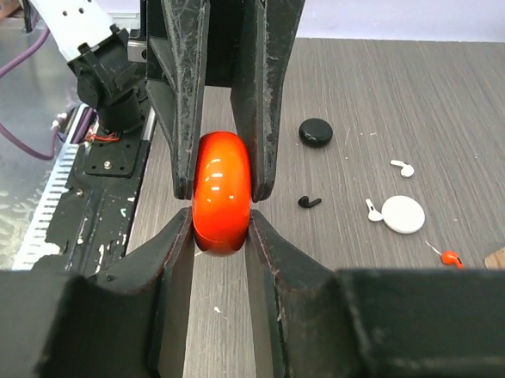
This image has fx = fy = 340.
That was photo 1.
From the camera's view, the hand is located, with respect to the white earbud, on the left.
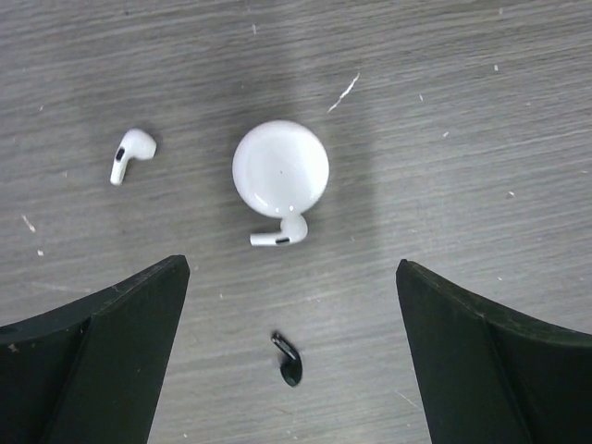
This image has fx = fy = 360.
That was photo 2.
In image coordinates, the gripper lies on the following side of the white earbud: right.
